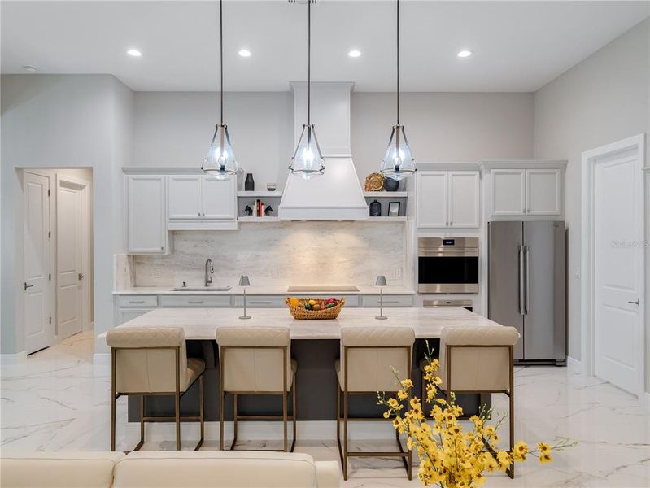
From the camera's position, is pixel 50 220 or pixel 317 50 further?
pixel 50 220

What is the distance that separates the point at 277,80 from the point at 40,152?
9.08ft

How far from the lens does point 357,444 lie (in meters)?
3.00

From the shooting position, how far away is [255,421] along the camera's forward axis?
10.0 ft

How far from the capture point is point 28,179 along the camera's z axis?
524 cm

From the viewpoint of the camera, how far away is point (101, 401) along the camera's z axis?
3795 mm

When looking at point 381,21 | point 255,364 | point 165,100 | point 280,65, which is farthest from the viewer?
point 165,100

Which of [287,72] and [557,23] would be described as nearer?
[557,23]

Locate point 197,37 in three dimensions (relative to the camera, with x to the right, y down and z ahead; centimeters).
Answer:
(-117, -189, 399)

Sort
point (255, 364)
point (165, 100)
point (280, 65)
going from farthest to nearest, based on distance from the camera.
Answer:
1. point (165, 100)
2. point (280, 65)
3. point (255, 364)

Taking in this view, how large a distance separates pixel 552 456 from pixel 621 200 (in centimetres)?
251

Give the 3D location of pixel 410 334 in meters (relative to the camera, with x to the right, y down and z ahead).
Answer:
(0.51, 0.54, 2.59)

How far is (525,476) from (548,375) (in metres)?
2.23

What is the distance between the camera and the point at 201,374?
9.74 ft

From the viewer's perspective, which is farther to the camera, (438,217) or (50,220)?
(50,220)

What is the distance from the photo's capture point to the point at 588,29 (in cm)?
382

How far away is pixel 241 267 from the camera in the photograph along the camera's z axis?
18.0 ft

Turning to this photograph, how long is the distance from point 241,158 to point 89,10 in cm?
231

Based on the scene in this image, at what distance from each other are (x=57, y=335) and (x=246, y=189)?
3341mm

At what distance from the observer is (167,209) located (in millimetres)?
5090

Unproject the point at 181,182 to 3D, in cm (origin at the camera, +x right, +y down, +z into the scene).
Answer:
(-167, -72, 509)

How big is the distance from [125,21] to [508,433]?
14.5ft

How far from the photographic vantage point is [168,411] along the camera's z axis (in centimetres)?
307
